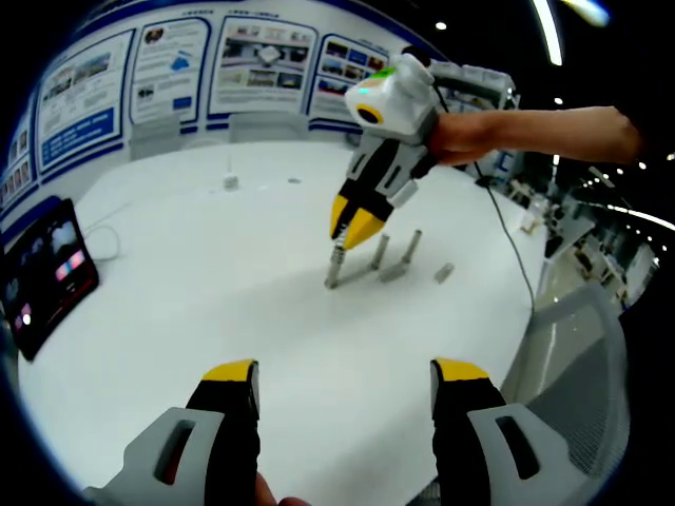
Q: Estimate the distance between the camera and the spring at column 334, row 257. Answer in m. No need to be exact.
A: 0.25
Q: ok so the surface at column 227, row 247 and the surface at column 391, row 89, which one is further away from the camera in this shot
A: surface at column 227, row 247
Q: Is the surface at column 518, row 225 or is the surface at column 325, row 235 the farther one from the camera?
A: surface at column 518, row 225
